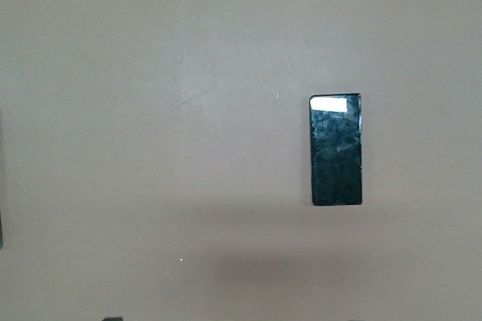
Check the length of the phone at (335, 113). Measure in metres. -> 0.156 metres
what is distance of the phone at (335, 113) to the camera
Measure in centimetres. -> 53.4 centimetres
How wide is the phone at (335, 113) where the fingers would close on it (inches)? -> 2.8 inches
